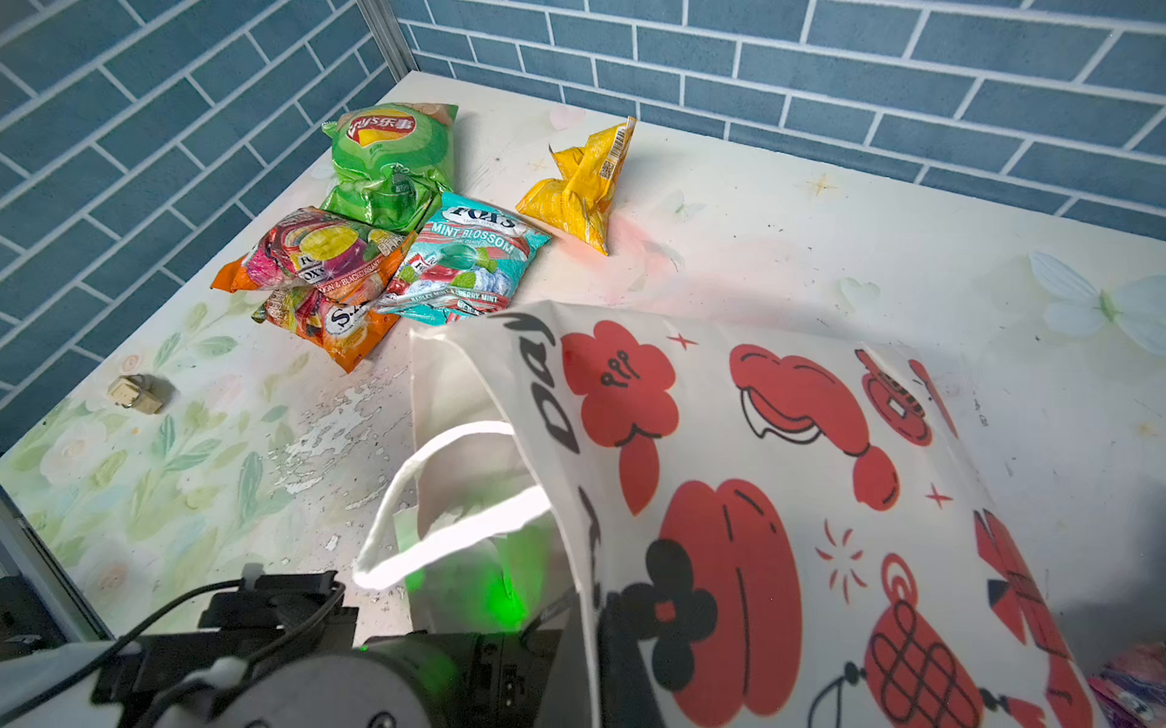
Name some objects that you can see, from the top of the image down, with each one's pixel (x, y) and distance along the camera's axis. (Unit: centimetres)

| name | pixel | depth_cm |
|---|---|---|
| green chip bag | [391, 161] | 44.5 |
| yellow snack bag | [579, 204] | 40.9 |
| teal candy bag | [470, 258] | 39.5 |
| orange candy bag | [351, 262] | 38.3 |
| orange candy bag | [348, 333] | 39.4 |
| small beige plastic part | [126, 392] | 41.2 |

